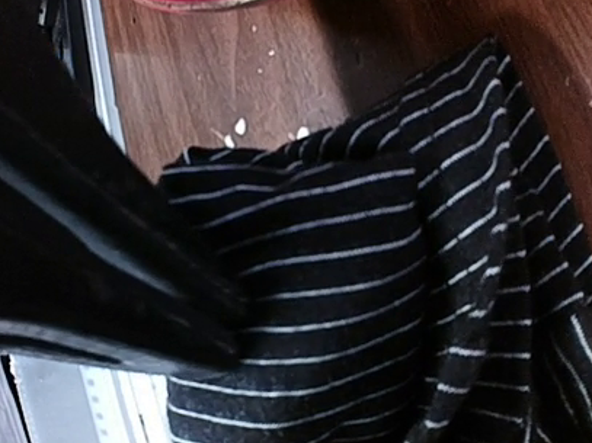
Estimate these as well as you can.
the fabric seen at column 405, row 318 z distance from camera - 8 centimetres
distance camera to point column 344, row 182 - 8 centimetres
point column 569, row 86 camera depth - 7 centimetres
